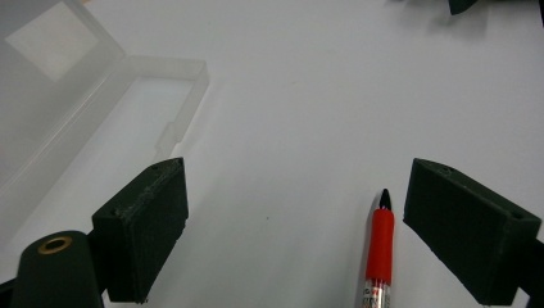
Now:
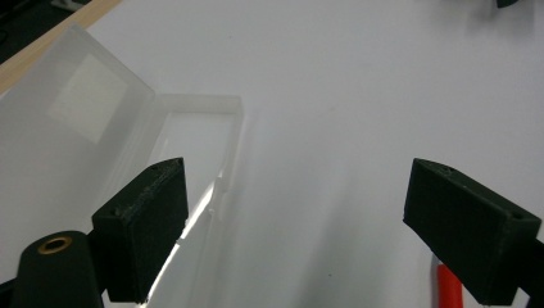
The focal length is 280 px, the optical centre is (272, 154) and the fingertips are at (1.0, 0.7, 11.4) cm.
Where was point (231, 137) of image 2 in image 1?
[190, 96]
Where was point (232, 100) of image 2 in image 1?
[197, 65]
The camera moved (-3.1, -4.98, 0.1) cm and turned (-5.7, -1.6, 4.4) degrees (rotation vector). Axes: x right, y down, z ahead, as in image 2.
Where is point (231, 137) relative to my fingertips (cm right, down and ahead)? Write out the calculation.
Match in image 1: (190, 96)
Lens distortion: small
Corrected for the turn = (190, 96) rotated by (5.7, 1.6, -4.4) degrees = (191, 73)
Shift in y = 73 - 137 = -64 px
Pixels from centre = 73 - 154 = -81 px
Depth = (focal length · move down - pixels from centre · move ahead) / shift = (280 · (-4.98) - (-81) · 0.1) / (-64) = (-1394.4 - (-8.1)) / (-64) = -1386.3 / (-64) = 21.7 cm
Right of the camera = (x - centre x) · depth / focal length = (231 - 272) · 21.7 / 280 = -3.2 cm
Down from the camera = (y - centre y) · depth / focal length = (137 - 154) · 21.7 / 280 = -1.3 cm
Offset = (right, down, depth) - fingertips = (-3.2, -1.3, 21.7) - (1.0, 0.7, 11.4) = (-4.2, -2.0, 10.3) cm
Between the fingers? no
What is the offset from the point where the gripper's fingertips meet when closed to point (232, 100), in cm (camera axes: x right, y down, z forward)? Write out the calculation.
Match in image 1: (197, 65)
Lens distortion: small
Corrected for the turn = (197, 65) rotated by (5.7, 1.6, -4.4) degrees = (195, 40)
Shift in y = 40 - 100 = -60 px
Pixels from centre = 40 - 154 = -114 px
Depth = (focal length · move down - pixels from centre · move ahead) / shift = (280 · (-4.98) - (-114) · 0.1) / (-60) = (-1394.4 - (-11.4)) / (-60) = -1383 / (-60) = 23.1 cm
Right of the camera = (x - centre x) · depth / focal length = (232 - 272) · 23.1 / 280 = -3.3 cm
Down from the camera = (y - centre y) · depth / focal length = (100 - 154) · 23.1 / 280 = -4.5 cm
Offset = (right, down, depth) - fingertips = (-3.3, -4.5, 23.1) - (1.0, 0.7, 11.4) = (-4.3, -5.2, 11.7) cm
Between the fingers? no
